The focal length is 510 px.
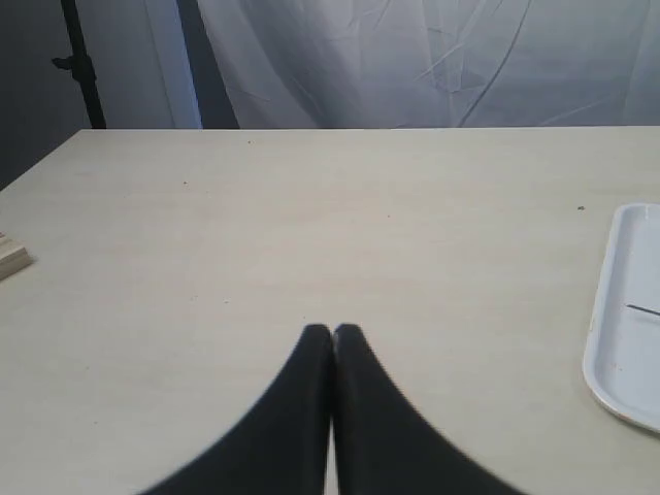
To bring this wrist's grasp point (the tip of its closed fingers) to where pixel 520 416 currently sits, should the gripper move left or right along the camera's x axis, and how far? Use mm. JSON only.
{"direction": "right", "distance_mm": 111}

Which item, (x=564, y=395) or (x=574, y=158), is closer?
(x=564, y=395)

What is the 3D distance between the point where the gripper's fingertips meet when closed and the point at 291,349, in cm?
24.2

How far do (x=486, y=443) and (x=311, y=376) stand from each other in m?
0.237

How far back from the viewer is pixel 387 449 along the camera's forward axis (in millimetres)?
69

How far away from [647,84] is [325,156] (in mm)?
501

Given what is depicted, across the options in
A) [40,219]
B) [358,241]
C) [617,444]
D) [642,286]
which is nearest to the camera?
[617,444]

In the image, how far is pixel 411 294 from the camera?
0.394 meters

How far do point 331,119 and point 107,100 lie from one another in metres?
0.496

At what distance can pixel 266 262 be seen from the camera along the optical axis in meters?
0.437

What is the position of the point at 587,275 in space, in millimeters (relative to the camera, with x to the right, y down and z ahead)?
(203, 41, 402)

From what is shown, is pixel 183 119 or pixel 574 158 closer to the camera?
pixel 574 158

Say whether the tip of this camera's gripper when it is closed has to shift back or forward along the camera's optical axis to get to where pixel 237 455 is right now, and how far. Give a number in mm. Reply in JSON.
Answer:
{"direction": "back", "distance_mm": 53}

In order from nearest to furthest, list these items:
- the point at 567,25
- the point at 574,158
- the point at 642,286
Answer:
the point at 642,286
the point at 574,158
the point at 567,25

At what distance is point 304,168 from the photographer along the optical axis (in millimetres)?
586

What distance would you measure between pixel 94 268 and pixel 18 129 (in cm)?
75.4

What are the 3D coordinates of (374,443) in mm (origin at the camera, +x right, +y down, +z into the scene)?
(6, 30, 70)

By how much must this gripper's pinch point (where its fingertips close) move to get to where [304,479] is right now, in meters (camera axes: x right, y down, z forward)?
(-0.004, -0.001, -0.059)

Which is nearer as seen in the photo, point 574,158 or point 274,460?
point 274,460

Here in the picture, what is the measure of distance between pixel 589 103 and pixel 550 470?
65.1 centimetres

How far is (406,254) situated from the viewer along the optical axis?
0.438 m

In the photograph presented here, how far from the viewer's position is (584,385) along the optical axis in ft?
1.038

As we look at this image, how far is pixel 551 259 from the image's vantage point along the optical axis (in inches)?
16.59

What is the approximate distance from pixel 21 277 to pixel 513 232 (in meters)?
0.429

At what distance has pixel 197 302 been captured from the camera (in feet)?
1.306

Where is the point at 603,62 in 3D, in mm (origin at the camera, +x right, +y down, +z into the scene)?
(396, -232, 738)

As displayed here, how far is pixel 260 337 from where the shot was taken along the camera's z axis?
36.3 centimetres
